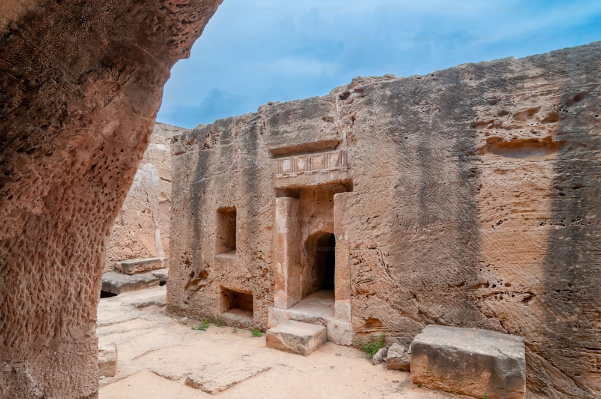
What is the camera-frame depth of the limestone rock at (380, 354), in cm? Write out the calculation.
Opposite edges: (379, 348), (379, 364)
Actual size across the view: about 17.7 cm
Apparent size = 364 - 348 = 16 px
Focal length: about 350 px
Depth = focal length * actual size / apparent size = 350 * 17.7 / 16 = 387.2 cm
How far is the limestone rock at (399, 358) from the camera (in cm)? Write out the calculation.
Opposite edges: (397, 342), (397, 370)
Actual size across the view: about 28.3 cm
Apparent size = 370 - 342 = 28 px
Depth = focal length * actual size / apparent size = 350 * 28.3 / 28 = 353.8 cm
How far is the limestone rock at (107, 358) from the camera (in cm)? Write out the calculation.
Opposite edges: (107, 343), (107, 377)
Actual size across the view: about 33.2 cm
Apparent size = 377 - 343 = 34 px
Depth = focal length * actual size / apparent size = 350 * 33.2 / 34 = 341.8 cm
